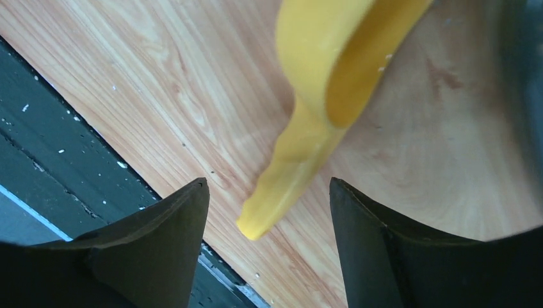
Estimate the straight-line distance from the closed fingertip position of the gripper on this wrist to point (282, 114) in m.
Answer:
0.044

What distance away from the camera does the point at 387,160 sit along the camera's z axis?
168 mm

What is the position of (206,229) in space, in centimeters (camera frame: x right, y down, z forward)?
(-5.2, 6.4, 22.9)

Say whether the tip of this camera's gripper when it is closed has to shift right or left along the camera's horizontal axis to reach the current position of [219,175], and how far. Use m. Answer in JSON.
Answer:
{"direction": "left", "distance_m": 0.029}

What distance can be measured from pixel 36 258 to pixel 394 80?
152mm

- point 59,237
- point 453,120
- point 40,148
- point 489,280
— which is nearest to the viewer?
point 489,280

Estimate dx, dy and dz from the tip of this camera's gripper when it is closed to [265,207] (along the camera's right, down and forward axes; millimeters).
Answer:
(4, 15, 18)

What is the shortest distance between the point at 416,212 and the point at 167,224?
165mm

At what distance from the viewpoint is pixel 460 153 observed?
6.23 inches

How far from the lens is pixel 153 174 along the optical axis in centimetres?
20.4

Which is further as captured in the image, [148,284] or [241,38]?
[241,38]

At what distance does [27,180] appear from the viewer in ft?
0.728

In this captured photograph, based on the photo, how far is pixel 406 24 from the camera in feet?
0.372

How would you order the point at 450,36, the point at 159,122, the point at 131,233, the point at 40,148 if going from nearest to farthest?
1. the point at 131,233
2. the point at 450,36
3. the point at 159,122
4. the point at 40,148

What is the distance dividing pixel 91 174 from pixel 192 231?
0.140 meters

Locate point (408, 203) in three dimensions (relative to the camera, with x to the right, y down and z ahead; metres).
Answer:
(0.094, 0.034, 0.183)

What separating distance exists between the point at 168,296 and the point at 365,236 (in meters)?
0.069

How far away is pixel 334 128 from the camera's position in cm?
11.8

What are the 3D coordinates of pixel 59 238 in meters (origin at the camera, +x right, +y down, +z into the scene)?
(-0.203, 0.083, 0.264)

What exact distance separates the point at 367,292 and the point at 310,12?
0.308 ft

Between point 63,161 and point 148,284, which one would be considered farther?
point 63,161

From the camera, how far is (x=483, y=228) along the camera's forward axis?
0.185 m

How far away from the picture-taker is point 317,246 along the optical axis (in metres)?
0.220

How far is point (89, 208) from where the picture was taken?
23.1 cm

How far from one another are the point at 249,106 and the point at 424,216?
0.140 metres

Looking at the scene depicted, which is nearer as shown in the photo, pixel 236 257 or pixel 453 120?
pixel 453 120

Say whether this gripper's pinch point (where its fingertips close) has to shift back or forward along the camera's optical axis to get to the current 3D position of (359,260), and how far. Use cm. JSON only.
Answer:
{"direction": "back", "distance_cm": 5.2}
